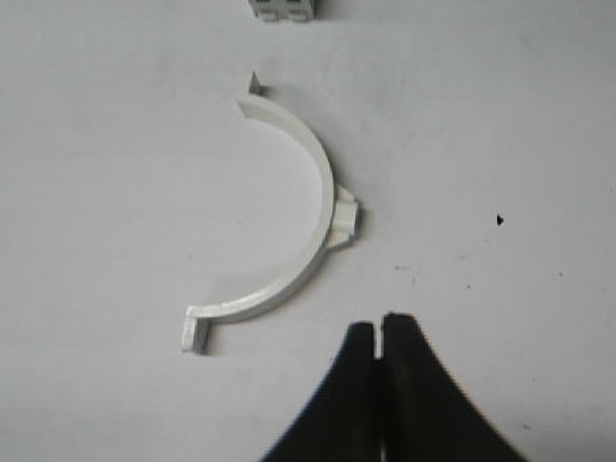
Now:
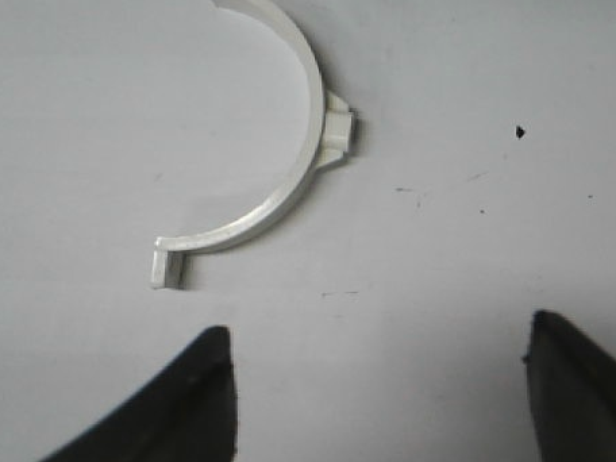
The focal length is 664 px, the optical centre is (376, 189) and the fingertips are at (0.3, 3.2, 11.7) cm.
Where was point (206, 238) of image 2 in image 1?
[230, 307]
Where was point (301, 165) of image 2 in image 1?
[314, 246]
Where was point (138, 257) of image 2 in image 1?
[169, 326]
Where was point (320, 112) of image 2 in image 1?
[331, 202]
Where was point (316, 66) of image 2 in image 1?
[328, 165]
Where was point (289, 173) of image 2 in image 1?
[303, 253]
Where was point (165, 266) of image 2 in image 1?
[194, 331]
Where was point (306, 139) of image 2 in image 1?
[318, 224]
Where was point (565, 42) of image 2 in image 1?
[534, 147]
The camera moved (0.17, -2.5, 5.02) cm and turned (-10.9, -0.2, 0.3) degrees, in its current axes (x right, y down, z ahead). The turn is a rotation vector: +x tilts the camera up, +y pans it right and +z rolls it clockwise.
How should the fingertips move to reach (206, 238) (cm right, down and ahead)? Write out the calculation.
Match in image 1: (230, 307)
Lens distortion: small
With the camera's turn undone = (230, 307) rotated by (10.9, 0.2, -0.3) degrees = (235, 180)
Parallax in y = 180 - 238 = -58 px
Pixels from centre = 180 - 189 = -9 px
Depth = (focal length * move down - pixels from centre * move ahead) / parallax = (664 * (-2.5) - (-9) * 5.02) / (-58) = (-1660 - (-45.18)) / (-58) = -1614.82 / (-58) = 27.8 cm
Right of the camera = (x - centre x) * depth / focal length = (206 - 376) * 27.8 / 664 = -7.1 cm
Down from the camera = (y - centre y) * depth / focal length = (238 - 189) * 27.8 / 664 = 2.1 cm
From the fingertips = (right, down, depth) - fingertips = (-7.1, 2.1, 27.8) - (0.3, 3.2, 11.7) = (-7.4, -1.1, 16.1) cm
Between the fingers? no
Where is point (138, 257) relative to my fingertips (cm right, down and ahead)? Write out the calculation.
Match in image 1: (169, 326)
Lens distortion: small
With the camera's turn undone = (169, 326) rotated by (10.9, 0.2, -0.3) degrees = (176, 199)
Parallax in y = 199 - 257 = -58 px
Pixels from centre = 199 - 189 = 10 px
Depth = (focal length * move down - pixels from centre * move ahead) / parallax = (664 * (-2.5) - 10 * 5.02) / (-58) = (-1660 - 50.2) / (-58) = -1710.2 / (-58) = 29.5 cm
Right of the camera = (x - centre x) * depth / focal length = (138 - 376) * 29.5 / 664 = -10.6 cm
Down from the camera = (y - centre y) * depth / focal length = (257 - 189) * 29.5 / 664 = 3.0 cm
From the fingertips = (right, down, depth) - fingertips = (-10.6, 3.0, 29.5) - (0.3, 3.2, 11.7) = (-10.9, -0.2, 17.8) cm
Between the fingers? no
